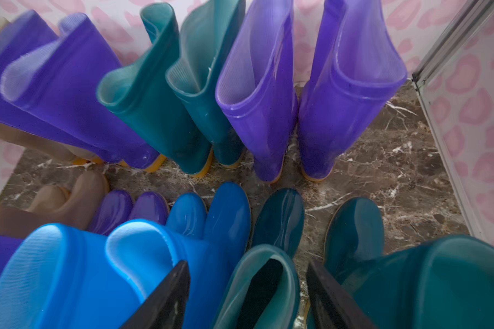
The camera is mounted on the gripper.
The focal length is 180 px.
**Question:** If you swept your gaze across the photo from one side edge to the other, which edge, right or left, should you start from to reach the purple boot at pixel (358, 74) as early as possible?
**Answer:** Right

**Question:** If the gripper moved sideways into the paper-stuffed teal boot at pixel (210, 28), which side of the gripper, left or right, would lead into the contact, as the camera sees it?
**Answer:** Left

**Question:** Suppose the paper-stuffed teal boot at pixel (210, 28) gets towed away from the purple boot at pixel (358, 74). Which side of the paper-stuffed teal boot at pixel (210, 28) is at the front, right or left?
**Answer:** Left

